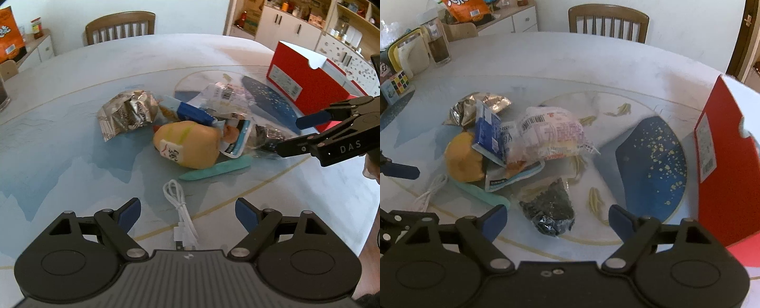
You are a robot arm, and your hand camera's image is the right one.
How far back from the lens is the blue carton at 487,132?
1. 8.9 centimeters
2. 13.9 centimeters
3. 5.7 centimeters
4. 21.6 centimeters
4
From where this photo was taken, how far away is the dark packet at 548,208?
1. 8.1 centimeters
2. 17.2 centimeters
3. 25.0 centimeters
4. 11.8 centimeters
2
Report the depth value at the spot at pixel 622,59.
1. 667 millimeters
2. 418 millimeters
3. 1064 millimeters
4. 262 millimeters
2
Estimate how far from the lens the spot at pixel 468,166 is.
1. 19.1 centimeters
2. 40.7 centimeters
1
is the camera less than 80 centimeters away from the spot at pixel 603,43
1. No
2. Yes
2
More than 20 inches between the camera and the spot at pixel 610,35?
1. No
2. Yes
2
